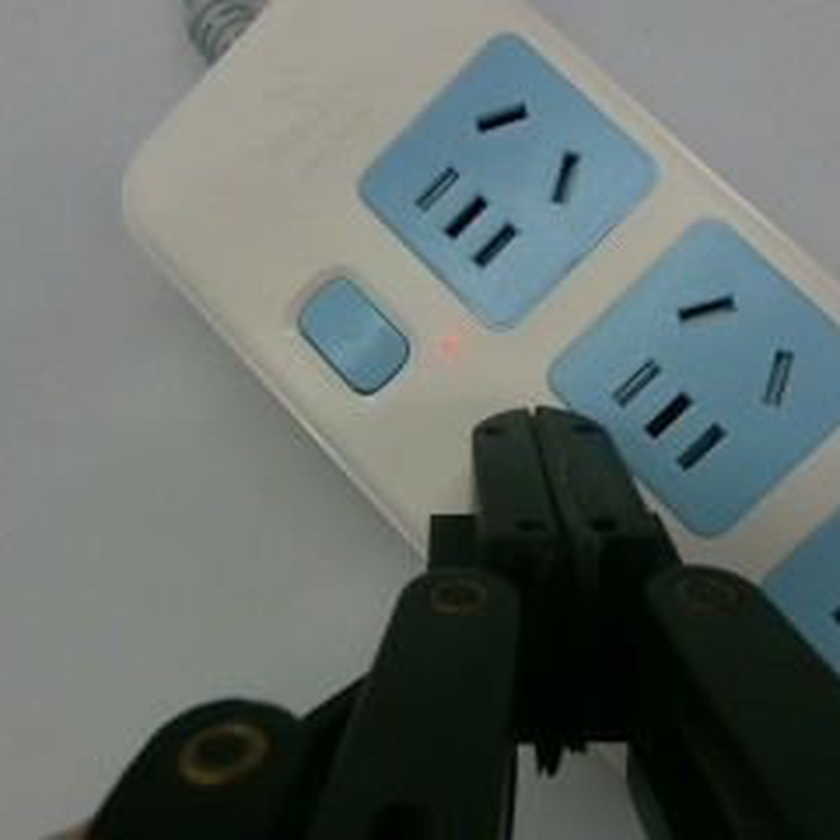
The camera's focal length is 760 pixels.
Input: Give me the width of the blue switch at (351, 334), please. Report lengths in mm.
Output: I'd put it at 11 mm.
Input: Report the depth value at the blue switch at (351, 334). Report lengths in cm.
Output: About 11.8 cm.
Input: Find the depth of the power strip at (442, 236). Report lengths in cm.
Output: About 11.6 cm from the camera.
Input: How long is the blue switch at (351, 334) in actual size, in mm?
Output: I make the blue switch at (351, 334) about 19 mm.
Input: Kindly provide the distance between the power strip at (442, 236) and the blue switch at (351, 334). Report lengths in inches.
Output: roughly 0.8 in
